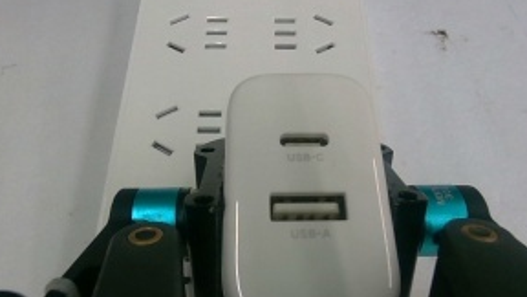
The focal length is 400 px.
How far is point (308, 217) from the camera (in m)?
0.084
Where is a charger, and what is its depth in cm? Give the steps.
Position in the image: (310, 261)
Edges: (225, 202), (387, 202)
Apparent size = 387 - 225 = 162 px
Physical size ≈ 3.4 cm
Depth = focal length * physical size / apparent size = 400 * 3.4 / 162 = 8.4 cm
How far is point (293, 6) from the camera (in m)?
0.152
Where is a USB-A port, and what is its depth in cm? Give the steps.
Position in the image: (293, 206)
Edges: (271, 208), (344, 205)
Apparent size = sqrt((344 - 271)^2 + (208 - 205)^2) = 73 px
Physical size ≈ 1.6 cm
Depth = focal length * physical size / apparent size = 400 * 1.6 / 73 = 8.8 cm
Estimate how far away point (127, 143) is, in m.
0.127
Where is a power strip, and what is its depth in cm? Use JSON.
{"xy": [227, 30], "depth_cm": 14.7}
